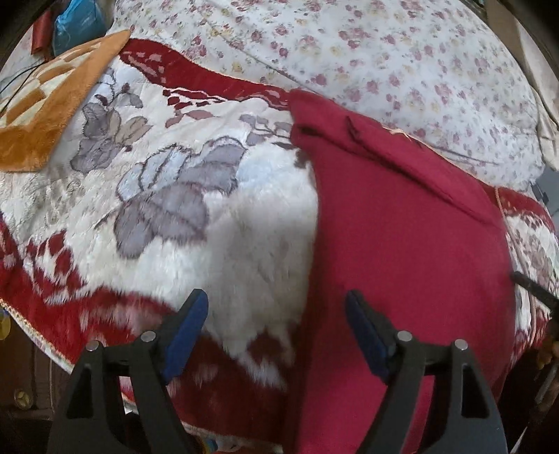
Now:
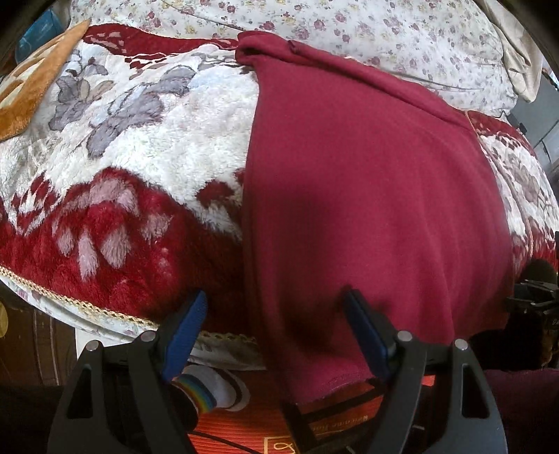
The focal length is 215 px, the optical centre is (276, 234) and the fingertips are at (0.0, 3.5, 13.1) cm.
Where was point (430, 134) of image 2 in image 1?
[465, 251]
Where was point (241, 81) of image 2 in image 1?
[298, 186]
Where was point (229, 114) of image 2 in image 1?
[284, 246]
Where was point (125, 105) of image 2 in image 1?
[159, 181]
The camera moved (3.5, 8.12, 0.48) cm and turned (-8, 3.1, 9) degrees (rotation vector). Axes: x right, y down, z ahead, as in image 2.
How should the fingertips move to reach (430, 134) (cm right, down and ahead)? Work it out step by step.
In image 1: (465, 251)
Lens distortion: too large to triangulate
Depth by eye ≈ 18.7 cm
Right of the camera ≈ 18.3 cm
Down from the camera ≈ -11.9 cm
Offset = (right, down, depth) - fingertips = (18.3, -11.9, 18.7) - (0.0, 3.5, 13.1) = (18.3, -15.4, 5.6) cm
Would the fingertips close on that exact spot? no
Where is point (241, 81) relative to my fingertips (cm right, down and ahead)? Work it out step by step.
In image 1: (298, 186)
Lens distortion: too large to triangulate
Depth by eye ≈ 17.2 cm
Right of the camera ≈ -3.5 cm
Down from the camera ≈ -15.1 cm
Offset = (right, down, depth) - fingertips = (-3.5, -15.1, 17.2) - (0.0, 3.5, 13.1) = (-3.5, -18.6, 4.1) cm
Would the fingertips close on that exact spot? no
